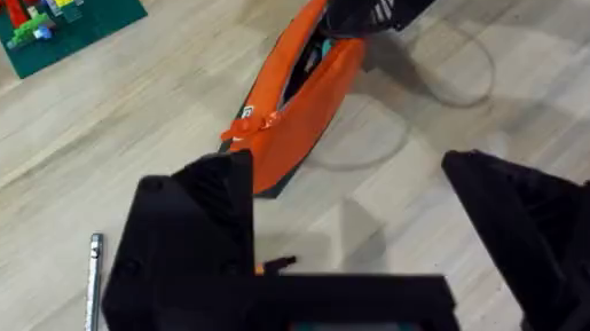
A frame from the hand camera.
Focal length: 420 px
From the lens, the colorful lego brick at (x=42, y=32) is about 18.0 inches away.
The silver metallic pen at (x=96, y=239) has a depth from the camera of 16.4 inches.
